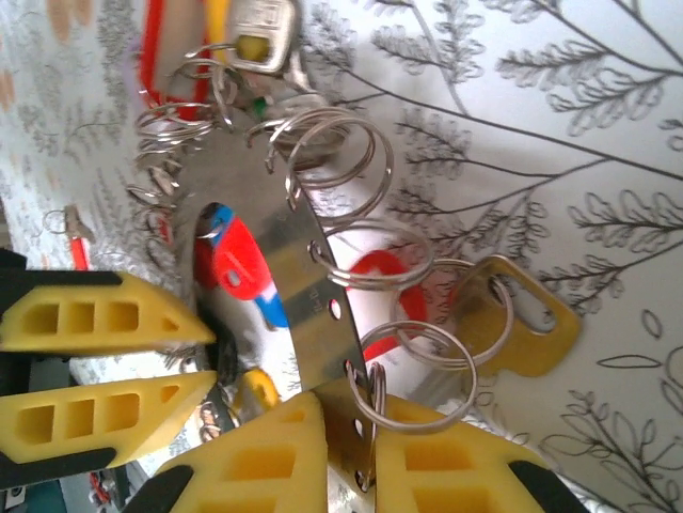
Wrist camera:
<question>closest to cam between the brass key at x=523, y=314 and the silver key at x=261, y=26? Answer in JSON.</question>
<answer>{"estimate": "brass key"}</answer>
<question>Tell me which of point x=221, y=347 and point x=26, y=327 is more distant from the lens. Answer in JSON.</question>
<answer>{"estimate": "point x=221, y=347"}</answer>
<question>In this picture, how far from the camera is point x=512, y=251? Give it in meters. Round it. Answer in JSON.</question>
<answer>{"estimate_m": 0.08}</answer>
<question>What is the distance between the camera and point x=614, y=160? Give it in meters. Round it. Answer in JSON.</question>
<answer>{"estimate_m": 0.07}</answer>
